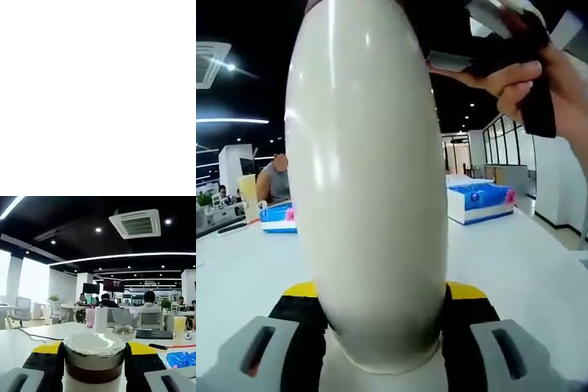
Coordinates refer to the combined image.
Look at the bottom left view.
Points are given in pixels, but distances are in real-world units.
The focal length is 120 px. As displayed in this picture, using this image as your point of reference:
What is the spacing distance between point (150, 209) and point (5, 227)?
3982mm

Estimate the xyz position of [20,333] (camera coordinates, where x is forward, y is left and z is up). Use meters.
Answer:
(0.648, 0.507, -0.270)

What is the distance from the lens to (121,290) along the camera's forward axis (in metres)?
3.31

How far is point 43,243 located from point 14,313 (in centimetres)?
266.6

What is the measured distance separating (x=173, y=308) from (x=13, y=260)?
578.4 centimetres

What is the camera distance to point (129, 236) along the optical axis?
2603 mm

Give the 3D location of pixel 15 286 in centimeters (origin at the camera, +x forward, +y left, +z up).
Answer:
(409.8, 333.3, 25.9)

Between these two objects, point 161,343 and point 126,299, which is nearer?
point 161,343

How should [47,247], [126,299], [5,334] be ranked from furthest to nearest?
[126,299] → [47,247] → [5,334]

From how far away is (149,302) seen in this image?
2.13 m

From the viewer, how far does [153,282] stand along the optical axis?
5347 millimetres

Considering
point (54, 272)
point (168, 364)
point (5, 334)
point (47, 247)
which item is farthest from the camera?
point (54, 272)

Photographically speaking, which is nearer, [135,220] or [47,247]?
[135,220]

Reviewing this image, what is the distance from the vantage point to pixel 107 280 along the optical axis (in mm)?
3308

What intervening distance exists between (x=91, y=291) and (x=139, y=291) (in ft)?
8.04

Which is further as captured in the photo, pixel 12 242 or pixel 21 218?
pixel 12 242

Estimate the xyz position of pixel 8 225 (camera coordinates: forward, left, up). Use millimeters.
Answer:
(2451, 2661, 2034)

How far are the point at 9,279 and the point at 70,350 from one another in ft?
16.81

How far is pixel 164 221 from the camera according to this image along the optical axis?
2.18 m

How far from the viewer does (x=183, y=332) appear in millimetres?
570

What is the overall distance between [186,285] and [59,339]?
5261 millimetres

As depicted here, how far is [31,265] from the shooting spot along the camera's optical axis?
191.31 inches

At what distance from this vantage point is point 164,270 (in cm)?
496.8
